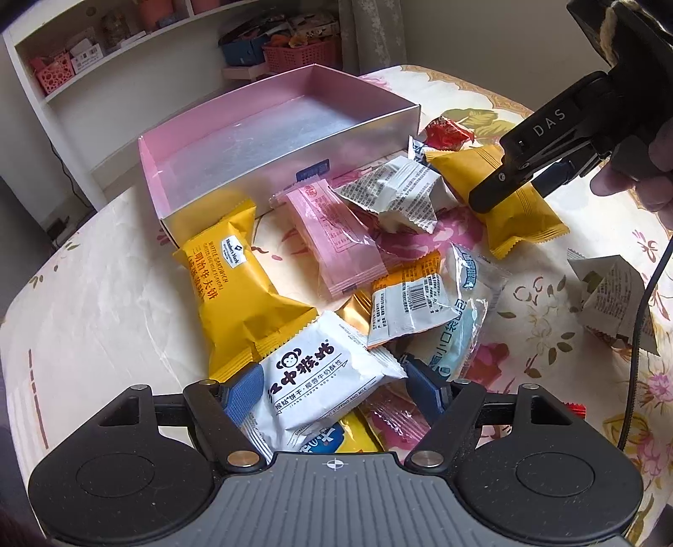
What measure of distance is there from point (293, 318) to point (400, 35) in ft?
3.332

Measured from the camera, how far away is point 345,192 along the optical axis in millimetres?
205

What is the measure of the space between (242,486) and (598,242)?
313 mm

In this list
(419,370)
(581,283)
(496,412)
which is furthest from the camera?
(581,283)

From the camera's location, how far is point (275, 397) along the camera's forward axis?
145 mm

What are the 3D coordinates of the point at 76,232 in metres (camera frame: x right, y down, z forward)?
(-0.304, -0.069, 0.269)

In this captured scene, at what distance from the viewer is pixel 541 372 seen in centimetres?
16.1

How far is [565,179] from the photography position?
19.8cm

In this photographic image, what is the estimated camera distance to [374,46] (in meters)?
0.677

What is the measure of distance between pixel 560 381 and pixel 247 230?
0.766 ft

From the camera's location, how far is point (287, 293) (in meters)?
0.208

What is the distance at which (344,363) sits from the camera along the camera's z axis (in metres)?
0.145

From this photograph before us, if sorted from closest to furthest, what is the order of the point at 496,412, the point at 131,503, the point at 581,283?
the point at 131,503
the point at 496,412
the point at 581,283

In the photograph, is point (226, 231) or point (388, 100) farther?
point (388, 100)

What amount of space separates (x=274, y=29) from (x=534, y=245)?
1022 millimetres

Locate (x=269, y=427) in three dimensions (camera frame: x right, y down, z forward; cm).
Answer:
(-3.2, 6.6, 13.9)

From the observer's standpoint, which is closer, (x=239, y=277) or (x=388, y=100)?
(x=239, y=277)

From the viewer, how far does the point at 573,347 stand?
0.540 feet

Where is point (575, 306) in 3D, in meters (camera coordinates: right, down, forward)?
(0.175, 0.011, 0.181)

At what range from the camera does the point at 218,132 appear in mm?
331

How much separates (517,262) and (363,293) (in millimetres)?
120

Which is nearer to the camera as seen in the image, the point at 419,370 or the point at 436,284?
the point at 419,370

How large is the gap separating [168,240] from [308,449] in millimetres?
211
